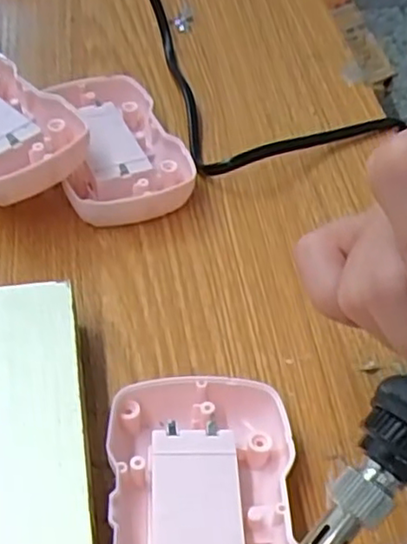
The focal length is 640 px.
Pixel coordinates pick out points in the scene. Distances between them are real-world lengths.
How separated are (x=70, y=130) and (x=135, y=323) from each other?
87 mm

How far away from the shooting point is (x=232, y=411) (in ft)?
0.672

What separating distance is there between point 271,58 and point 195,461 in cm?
25.9

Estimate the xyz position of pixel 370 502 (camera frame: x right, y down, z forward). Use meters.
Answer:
(0.035, 0.048, 0.130)

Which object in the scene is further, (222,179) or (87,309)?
(222,179)

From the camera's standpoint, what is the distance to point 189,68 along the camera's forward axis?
364 millimetres

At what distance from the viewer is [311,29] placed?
40.1 cm

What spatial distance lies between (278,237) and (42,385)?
12.6cm

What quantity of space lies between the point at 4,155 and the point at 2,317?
7.7 cm

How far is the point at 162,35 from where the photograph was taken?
0.364 meters

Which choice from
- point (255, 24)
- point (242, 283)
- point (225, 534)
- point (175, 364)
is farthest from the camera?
point (255, 24)

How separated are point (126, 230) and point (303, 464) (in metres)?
0.125

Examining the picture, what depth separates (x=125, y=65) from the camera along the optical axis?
1.210ft

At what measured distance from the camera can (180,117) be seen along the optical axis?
0.331 m

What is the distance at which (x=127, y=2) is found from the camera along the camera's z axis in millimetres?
411

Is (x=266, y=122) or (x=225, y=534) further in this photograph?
(x=266, y=122)

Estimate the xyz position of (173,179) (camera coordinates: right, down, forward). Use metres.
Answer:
(-0.013, -0.039, 0.286)

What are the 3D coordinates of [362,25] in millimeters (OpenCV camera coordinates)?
(336, -516, 1488)

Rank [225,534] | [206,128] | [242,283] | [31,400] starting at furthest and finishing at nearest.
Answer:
[206,128]
[242,283]
[31,400]
[225,534]

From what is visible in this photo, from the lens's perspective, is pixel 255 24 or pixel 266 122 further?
pixel 255 24

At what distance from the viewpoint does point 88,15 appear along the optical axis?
39.8cm

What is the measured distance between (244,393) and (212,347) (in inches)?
1.33

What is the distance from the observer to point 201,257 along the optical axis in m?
0.265
